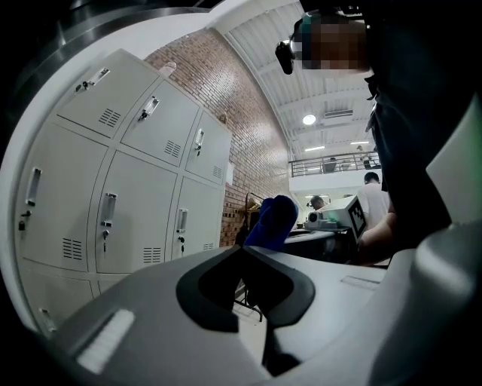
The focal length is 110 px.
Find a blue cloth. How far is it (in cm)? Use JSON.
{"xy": [279, 212], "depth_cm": 11.1}
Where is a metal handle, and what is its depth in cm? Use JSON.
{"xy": [183, 212], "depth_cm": 47.6}
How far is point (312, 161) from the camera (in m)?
4.691
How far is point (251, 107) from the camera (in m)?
2.197
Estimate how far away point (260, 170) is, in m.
2.299
